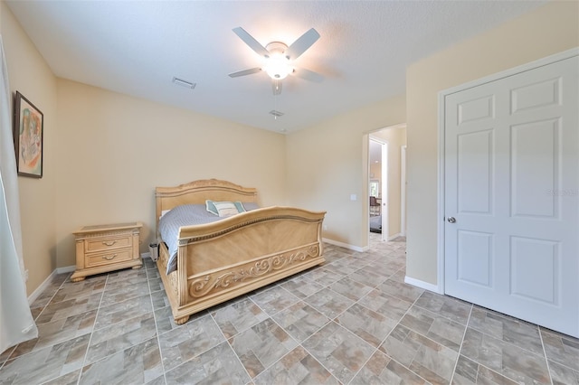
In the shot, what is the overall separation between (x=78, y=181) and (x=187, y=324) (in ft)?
9.10

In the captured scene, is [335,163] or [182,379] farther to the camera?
[335,163]

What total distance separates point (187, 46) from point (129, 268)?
9.92ft

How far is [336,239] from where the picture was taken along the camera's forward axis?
4.19 m

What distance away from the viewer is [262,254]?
2.39 meters

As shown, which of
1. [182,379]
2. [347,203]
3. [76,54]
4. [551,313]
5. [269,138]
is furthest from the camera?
[269,138]

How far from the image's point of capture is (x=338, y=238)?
4.16m

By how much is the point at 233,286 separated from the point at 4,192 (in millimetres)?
1872

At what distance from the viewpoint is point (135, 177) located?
3.30 meters

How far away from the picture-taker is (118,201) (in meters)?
3.15

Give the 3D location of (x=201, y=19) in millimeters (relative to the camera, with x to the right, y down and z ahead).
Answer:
(-788, -1547, 1781)

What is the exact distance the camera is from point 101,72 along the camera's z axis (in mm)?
2604

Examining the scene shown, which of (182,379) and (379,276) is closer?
(182,379)

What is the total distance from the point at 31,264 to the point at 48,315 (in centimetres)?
69

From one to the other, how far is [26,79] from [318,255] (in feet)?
12.8

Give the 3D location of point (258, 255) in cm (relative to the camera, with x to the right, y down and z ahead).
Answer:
(-37, 74, 234)

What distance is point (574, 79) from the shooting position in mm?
1566

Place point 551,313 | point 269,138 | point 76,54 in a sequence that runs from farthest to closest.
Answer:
point 269,138, point 76,54, point 551,313

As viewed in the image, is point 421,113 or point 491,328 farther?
point 421,113

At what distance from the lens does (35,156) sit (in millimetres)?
2162

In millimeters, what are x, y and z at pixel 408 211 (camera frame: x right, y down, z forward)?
(1478, 242, 2479)

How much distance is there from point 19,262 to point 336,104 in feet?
13.4

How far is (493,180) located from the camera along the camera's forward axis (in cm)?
192
